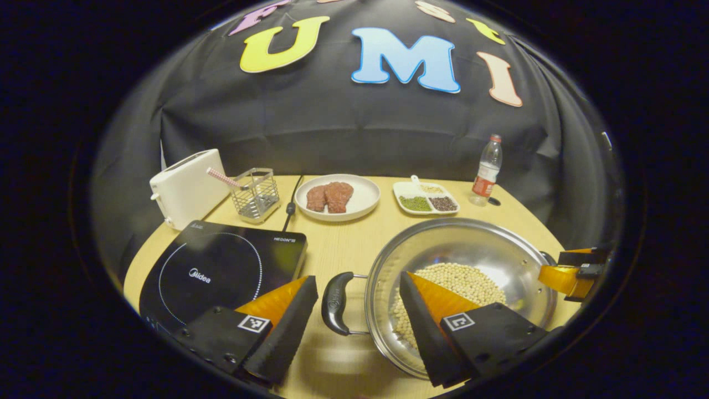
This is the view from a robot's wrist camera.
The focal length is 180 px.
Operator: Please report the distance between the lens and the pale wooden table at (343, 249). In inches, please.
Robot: The range from the camera to the pale wooden table at (343, 249) is 12.2 in.
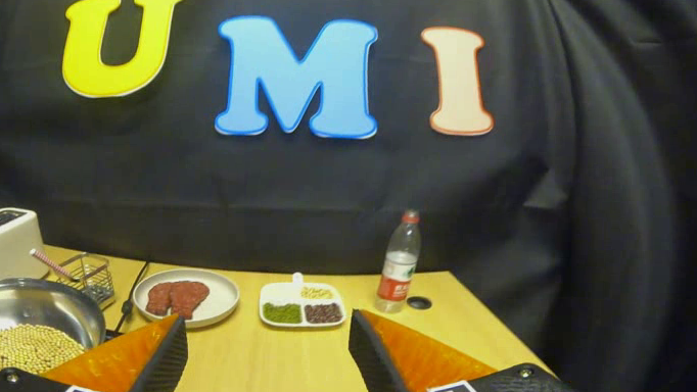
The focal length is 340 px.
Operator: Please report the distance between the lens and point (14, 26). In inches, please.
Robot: The range from the camera to point (14, 26) is 16.3 in.
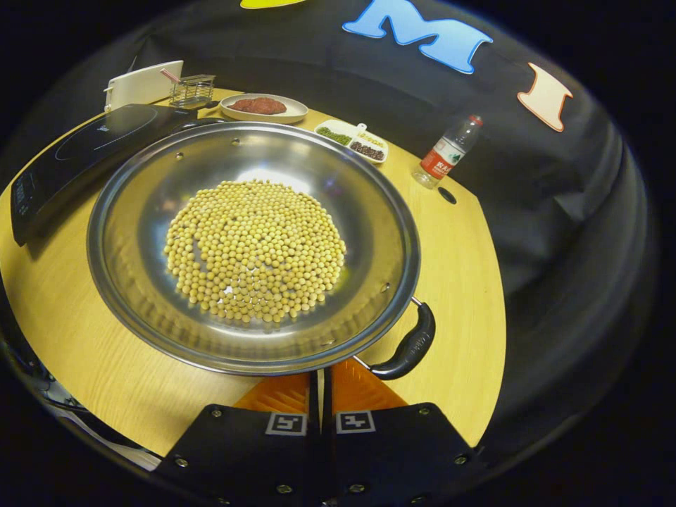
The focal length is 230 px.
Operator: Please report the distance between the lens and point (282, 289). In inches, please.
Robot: The range from the camera to point (282, 289) is 6.7 in.
